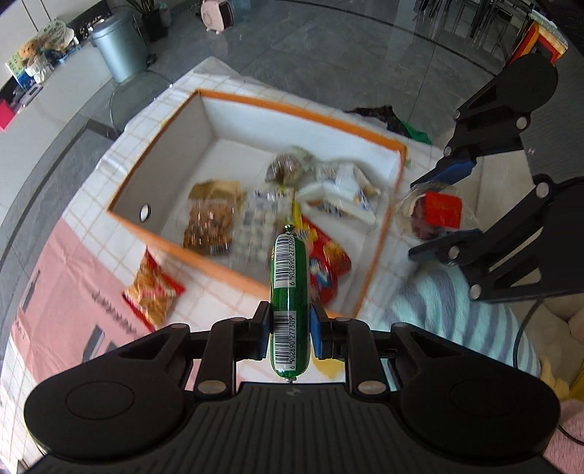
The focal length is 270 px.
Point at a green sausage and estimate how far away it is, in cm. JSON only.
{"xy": [289, 277], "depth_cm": 14.7}
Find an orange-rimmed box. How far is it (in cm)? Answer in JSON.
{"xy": [395, 182], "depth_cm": 28.7}
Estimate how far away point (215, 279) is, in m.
0.344
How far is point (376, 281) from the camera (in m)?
0.339
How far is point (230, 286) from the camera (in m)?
0.340
